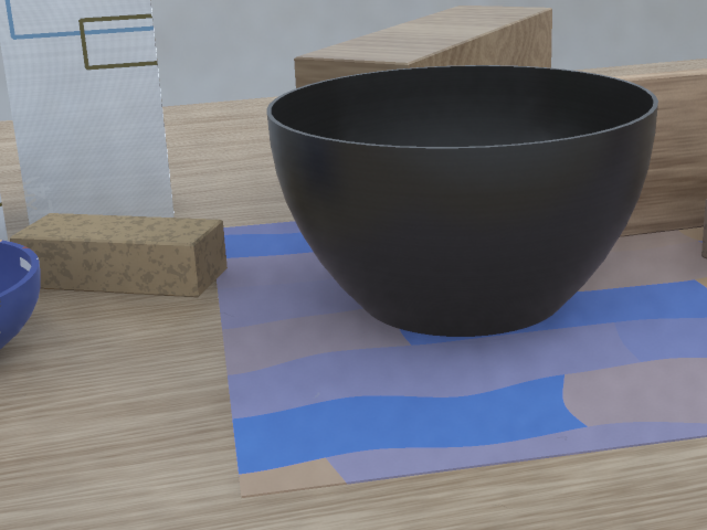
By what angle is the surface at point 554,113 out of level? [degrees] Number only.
83

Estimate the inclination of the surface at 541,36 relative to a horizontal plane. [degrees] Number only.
90

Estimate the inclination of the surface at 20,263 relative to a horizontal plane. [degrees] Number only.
83

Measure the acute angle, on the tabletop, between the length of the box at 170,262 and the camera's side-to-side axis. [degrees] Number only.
14

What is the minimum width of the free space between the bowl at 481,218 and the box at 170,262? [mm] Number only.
40

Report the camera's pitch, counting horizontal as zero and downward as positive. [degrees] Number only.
20

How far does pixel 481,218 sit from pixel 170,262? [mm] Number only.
136

